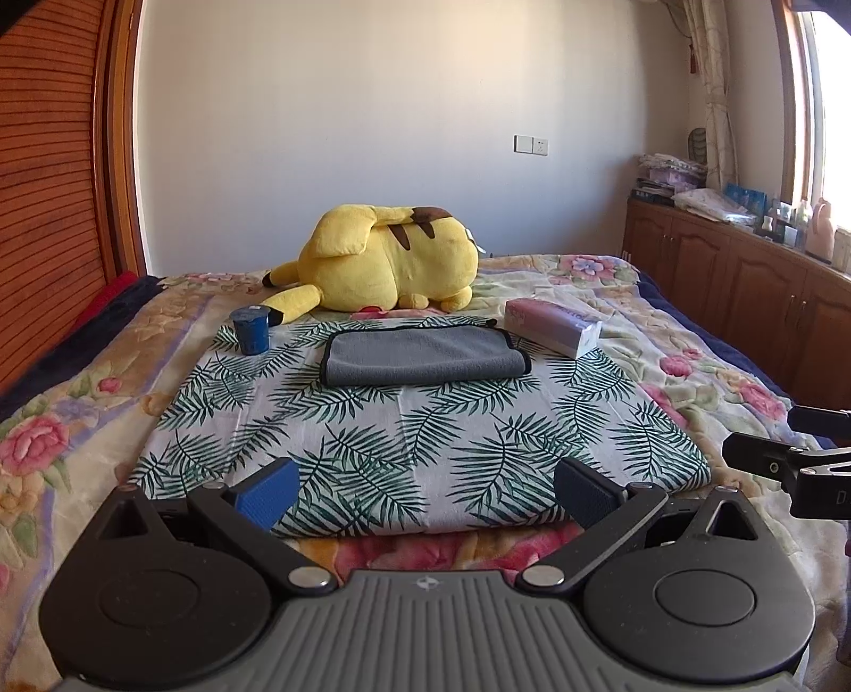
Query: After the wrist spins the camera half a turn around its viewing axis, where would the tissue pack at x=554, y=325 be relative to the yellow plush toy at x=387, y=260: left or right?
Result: left
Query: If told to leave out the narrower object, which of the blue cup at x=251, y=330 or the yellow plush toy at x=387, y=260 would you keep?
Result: the yellow plush toy
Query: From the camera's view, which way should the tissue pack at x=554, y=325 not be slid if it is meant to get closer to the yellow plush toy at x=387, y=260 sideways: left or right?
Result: right
